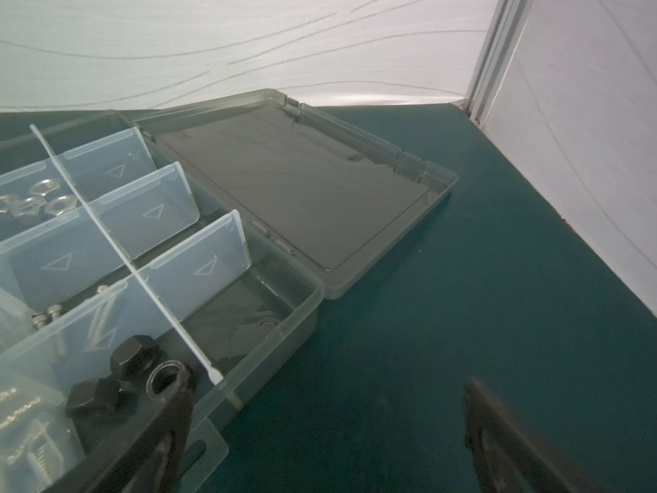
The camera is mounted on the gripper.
Q1. Find the distance between the surface at (248, 156) and the camera. No need to be exact.
A1. About 322 millimeters.

Q2. What distance separates the surface at (476, 147) from the camera? No need to be exact.
A2. Estimated at 365 millimeters.

Q3. how far away is the surface at (252, 316) from the surface at (507, 196)
No need to be exact.
A3. About 284 millimeters.

Q4. The surface at (545, 186): more than 150 millimeters from the lens or not? Return a boolean.
A4. True

